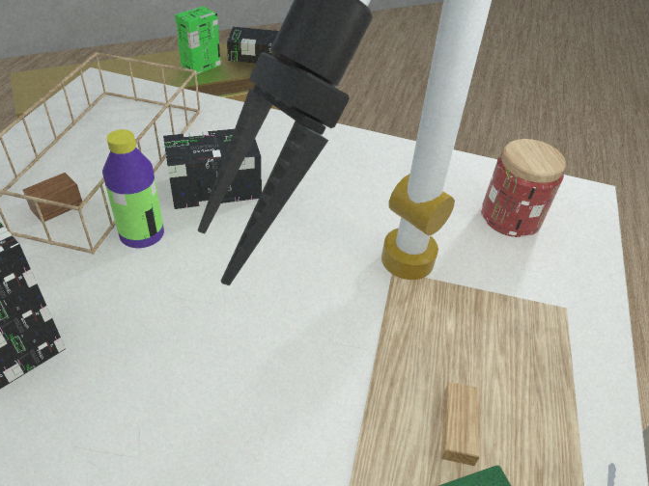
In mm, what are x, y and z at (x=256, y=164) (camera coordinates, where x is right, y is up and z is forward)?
(-93, 107, 771)

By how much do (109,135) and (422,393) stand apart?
1.481 feet

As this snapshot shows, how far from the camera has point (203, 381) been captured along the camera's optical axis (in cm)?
60.0

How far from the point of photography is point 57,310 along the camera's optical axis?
2.144 feet

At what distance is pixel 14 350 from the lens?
0.564 metres

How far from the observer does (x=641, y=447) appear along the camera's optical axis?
1.899 feet

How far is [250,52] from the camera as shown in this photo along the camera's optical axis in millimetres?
1610

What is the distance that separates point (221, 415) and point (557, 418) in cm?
35.0

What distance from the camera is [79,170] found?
2.737 ft

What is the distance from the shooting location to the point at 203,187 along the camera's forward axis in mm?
774

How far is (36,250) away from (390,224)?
0.465 metres

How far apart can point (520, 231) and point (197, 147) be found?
17.94 inches

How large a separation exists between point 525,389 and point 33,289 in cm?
51.5

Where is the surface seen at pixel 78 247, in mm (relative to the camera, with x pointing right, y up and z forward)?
(-311, -6, 718)

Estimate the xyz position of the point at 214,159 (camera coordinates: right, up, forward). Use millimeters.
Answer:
(-145, 110, 750)

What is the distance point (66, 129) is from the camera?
89.4 centimetres

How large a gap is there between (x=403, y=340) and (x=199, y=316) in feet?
0.780

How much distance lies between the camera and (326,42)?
377 mm
